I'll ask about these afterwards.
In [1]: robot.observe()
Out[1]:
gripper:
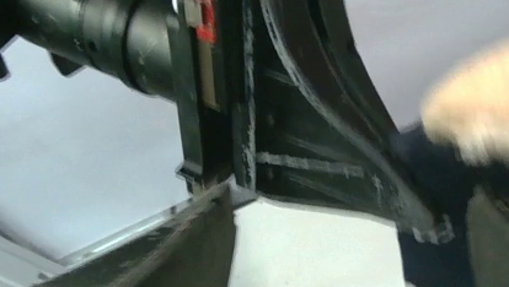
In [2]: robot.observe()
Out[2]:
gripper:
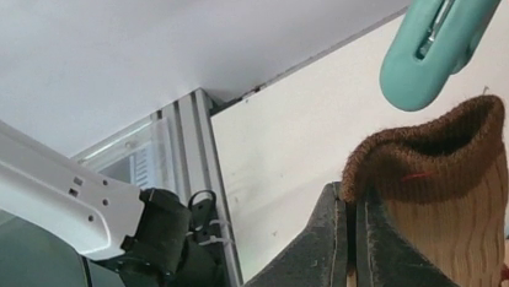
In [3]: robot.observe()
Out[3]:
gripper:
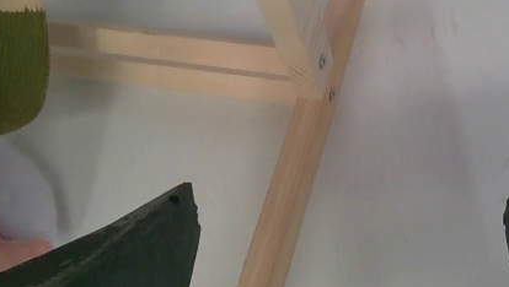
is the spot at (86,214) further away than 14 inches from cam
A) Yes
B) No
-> B
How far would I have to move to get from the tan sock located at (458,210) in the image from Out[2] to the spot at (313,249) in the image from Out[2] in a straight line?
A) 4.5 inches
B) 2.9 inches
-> B
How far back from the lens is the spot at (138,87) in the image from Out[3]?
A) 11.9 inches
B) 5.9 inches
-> A
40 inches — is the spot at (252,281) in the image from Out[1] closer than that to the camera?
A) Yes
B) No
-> A
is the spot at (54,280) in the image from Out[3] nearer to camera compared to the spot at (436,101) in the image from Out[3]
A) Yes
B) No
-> A
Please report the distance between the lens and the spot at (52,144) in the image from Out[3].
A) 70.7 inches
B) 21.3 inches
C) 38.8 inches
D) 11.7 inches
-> D
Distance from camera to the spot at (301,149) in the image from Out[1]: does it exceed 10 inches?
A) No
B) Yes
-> A
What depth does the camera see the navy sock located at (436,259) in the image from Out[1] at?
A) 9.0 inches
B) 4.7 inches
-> A
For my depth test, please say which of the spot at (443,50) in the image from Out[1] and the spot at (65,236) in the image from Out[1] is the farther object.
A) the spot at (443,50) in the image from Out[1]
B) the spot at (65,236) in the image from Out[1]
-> B
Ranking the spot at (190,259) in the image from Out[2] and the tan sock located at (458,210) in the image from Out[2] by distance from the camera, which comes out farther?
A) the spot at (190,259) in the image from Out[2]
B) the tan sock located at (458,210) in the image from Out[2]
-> A
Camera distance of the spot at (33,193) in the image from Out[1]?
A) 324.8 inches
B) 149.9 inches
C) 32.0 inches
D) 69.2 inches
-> C
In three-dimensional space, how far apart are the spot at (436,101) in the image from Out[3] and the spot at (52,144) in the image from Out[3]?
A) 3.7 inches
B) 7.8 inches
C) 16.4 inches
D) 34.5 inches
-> B
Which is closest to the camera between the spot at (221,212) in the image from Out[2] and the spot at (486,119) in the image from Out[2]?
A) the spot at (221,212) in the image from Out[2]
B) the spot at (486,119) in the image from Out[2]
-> B
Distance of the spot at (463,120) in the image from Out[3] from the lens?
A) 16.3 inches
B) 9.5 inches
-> B
